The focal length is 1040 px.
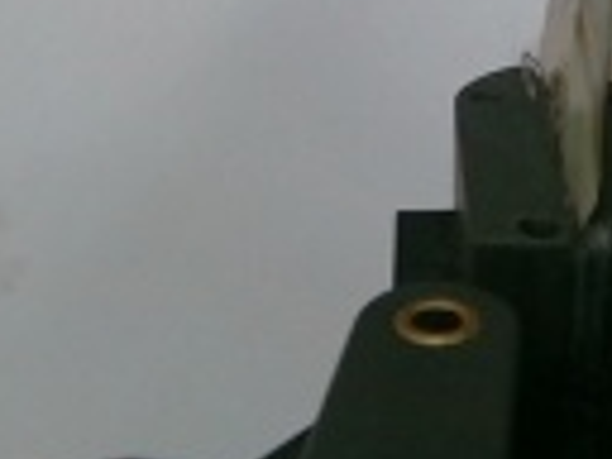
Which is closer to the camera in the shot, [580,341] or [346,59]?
[580,341]

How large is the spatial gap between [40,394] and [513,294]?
10.19 inches

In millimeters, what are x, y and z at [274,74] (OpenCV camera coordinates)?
(-10, -54, 359)

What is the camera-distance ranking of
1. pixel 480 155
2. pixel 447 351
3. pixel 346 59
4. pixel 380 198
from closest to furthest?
pixel 447 351 → pixel 480 155 → pixel 380 198 → pixel 346 59

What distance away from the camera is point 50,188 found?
35.4 centimetres

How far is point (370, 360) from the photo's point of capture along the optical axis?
7.1 cm

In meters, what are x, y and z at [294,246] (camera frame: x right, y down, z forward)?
(-0.003, 0.005, 0.327)

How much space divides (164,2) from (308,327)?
0.466 feet

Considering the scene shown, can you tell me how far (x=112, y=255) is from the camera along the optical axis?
33.8cm

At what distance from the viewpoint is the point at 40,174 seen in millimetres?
358

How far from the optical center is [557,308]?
0.269 feet

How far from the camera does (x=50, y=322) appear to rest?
1.086 feet

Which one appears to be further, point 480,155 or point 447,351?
point 480,155

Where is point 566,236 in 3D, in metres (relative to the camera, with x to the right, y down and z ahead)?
(0.021, 0.001, 0.083)

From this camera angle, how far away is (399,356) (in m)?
0.07

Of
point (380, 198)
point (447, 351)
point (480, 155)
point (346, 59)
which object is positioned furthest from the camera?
point (346, 59)

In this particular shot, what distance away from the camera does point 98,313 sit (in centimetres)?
33.0

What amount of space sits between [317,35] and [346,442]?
1.017 feet

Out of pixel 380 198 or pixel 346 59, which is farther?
pixel 346 59

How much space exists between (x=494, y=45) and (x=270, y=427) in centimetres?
14.5

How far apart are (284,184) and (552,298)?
0.26 metres

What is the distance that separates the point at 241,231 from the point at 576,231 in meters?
0.25

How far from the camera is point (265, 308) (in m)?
0.32
